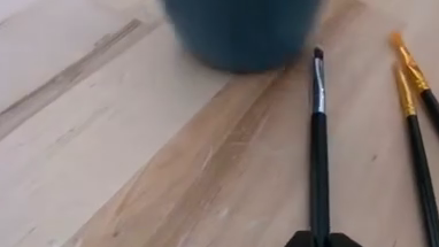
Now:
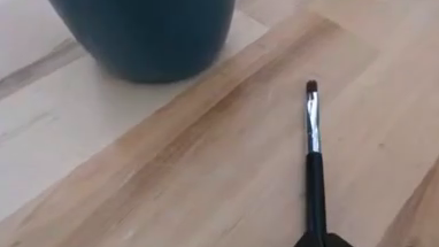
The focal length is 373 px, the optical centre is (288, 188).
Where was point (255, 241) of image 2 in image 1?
[344, 203]
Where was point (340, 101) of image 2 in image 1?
[385, 70]
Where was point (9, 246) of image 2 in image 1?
[110, 236]
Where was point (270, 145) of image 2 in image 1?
[333, 115]
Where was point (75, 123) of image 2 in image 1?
[141, 114]
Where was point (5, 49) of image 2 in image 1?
[49, 51]
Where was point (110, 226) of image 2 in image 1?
[204, 206]
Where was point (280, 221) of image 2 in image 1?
[361, 182]
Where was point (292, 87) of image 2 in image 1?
[338, 62]
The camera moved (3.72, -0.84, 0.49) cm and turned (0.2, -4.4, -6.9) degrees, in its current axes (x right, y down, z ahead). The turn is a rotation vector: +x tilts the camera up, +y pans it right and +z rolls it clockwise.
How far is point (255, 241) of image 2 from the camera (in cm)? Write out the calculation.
In image 1: (344, 203)
Lens distortion: small
With the camera's turn undone = (344, 203) rotated by (-0.2, 4.4, 6.9) degrees = (371, 213)
Parallax in x = 371 − 255 = 116 px
Pixels from centre = 371 − 288 = 83 px
Depth = (focal length × move right − pixels from centre × move ahead) / parallax = (373 × 3.72 − 83 × 0.49) / 116 = (1387.56 − 40.67) / 116 = 1346.89 / 116 = 11.6 cm
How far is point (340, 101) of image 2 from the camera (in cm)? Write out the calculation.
In image 1: (385, 70)
Lens distortion: small
With the camera's turn undone = (385, 70) rotated by (-0.2, 4.4, 6.9) degrees = (430, 83)
Parallax in x = 430 − 340 = 90 px
Pixels from centre = 430 − 288 = 142 px
Depth = (focal length × move right − pixels from centre × move ahead) / parallax = (373 × 3.72 − 142 × 0.49) / 90 = (1387.56 − 69.58) / 90 = 1317.98 / 90 = 14.6 cm
